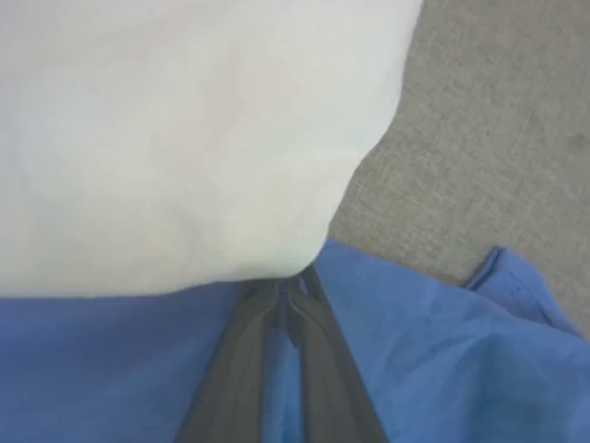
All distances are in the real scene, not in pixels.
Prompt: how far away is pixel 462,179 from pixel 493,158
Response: About 1.5 cm

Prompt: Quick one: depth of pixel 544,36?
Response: About 12.3 cm

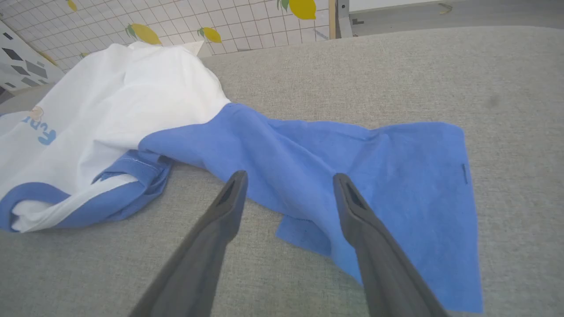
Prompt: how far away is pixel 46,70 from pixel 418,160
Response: About 159.0 cm

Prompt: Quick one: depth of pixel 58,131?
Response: About 21.5 cm

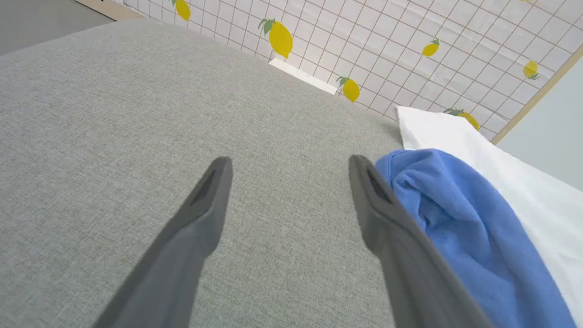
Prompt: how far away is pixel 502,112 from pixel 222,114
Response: About 83.2 cm

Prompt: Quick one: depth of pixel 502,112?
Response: About 81.1 cm

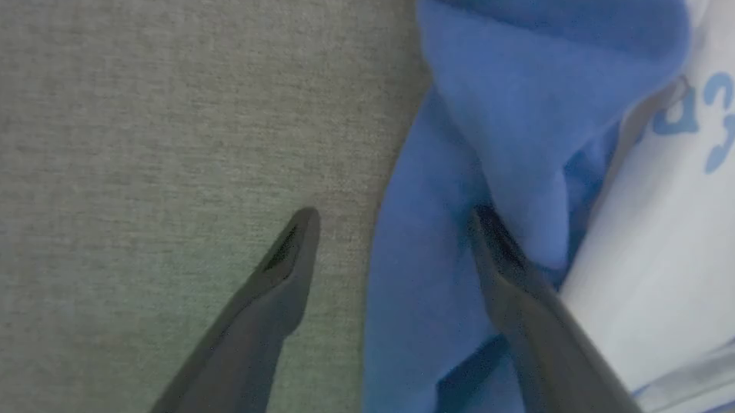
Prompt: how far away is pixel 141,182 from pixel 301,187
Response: About 4.6 cm

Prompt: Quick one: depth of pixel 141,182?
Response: About 11.1 cm

